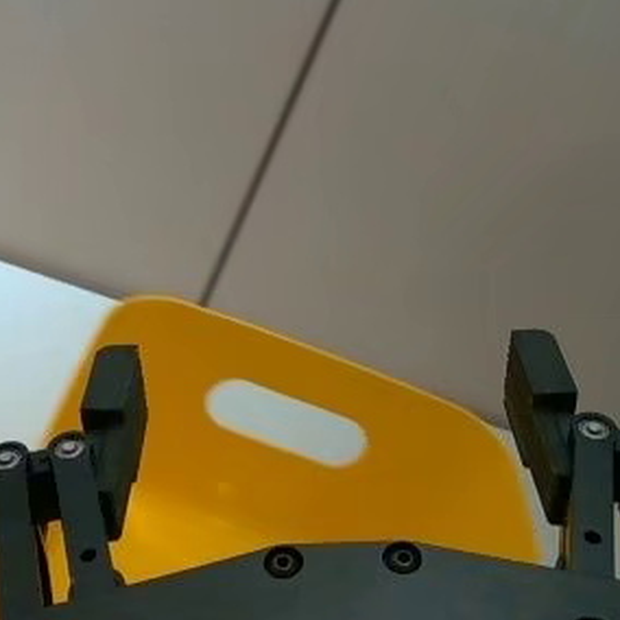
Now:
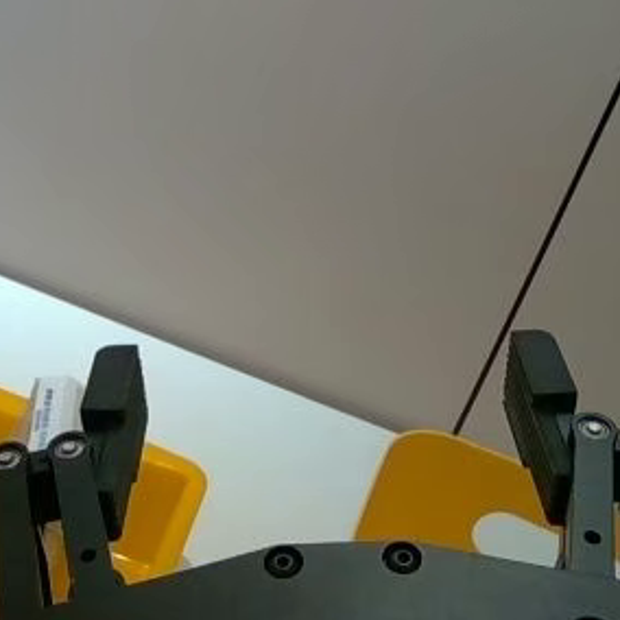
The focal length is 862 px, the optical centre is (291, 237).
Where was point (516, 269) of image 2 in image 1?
[264, 126]
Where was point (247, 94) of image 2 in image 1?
out of view
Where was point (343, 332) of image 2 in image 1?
[81, 197]
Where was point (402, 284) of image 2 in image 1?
[144, 143]
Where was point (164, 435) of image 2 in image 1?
out of view
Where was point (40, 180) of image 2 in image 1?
out of view
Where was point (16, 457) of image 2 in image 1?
on the gripper
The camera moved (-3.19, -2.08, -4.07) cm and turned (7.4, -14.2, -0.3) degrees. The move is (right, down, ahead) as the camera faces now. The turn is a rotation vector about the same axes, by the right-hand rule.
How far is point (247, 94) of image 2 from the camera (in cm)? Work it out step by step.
Match in image 1: out of view, so can't triangulate
Depth ~ 53.6 cm
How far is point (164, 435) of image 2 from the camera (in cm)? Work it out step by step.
Match in image 1: out of view, so can't triangulate
Depth ~ 53.1 cm
